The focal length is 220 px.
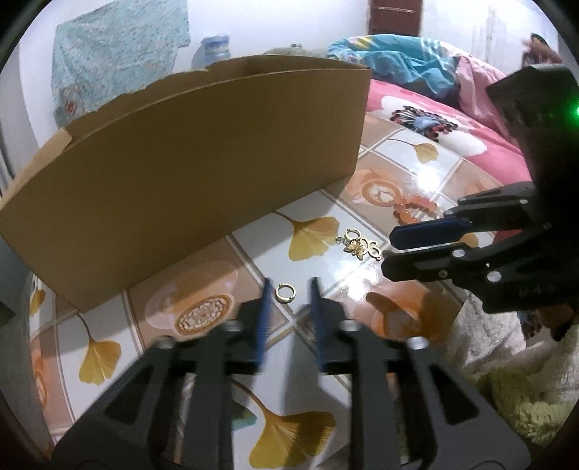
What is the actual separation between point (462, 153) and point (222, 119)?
34.2 centimetres

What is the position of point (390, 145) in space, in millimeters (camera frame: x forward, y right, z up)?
(249, 126, 108)

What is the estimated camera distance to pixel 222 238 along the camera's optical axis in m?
0.17

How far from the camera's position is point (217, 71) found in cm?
24.7

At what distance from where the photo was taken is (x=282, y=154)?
0.491 feet

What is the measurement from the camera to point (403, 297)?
133 millimetres

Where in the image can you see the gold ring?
(284, 292)

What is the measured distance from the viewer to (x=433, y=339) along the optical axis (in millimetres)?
111

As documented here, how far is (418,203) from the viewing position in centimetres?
19.2

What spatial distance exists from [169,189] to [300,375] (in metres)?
0.13

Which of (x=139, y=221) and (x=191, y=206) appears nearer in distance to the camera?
(x=139, y=221)

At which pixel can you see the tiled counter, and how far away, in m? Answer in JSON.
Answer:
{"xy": [365, 275], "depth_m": 0.146}

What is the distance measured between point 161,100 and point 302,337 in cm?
14.6

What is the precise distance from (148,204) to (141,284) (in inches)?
2.77

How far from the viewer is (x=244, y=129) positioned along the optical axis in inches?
4.68

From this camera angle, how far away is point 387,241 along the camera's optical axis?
165mm

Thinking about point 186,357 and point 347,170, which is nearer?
point 186,357

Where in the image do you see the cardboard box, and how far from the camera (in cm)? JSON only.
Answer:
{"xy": [187, 173], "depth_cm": 11.4}

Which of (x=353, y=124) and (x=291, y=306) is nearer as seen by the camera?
(x=291, y=306)

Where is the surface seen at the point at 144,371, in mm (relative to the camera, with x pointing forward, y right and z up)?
(49, -47, -45)
